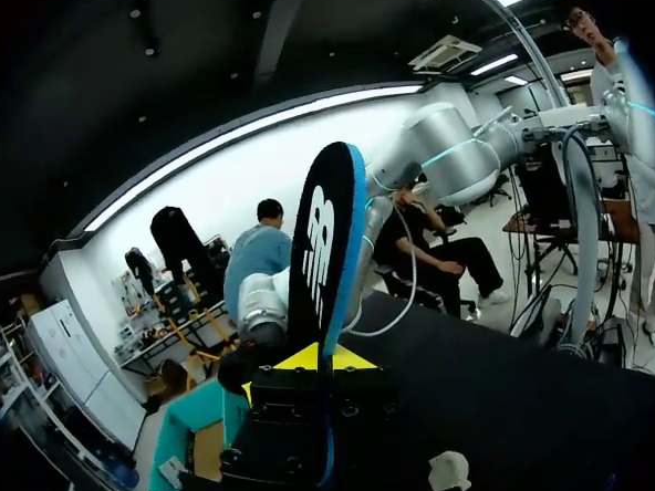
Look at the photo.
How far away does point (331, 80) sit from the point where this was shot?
295 cm
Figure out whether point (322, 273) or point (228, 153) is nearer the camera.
point (322, 273)
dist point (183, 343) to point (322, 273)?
356 cm
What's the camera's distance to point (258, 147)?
302 cm
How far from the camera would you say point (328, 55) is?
280 cm
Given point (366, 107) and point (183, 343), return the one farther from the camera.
point (366, 107)
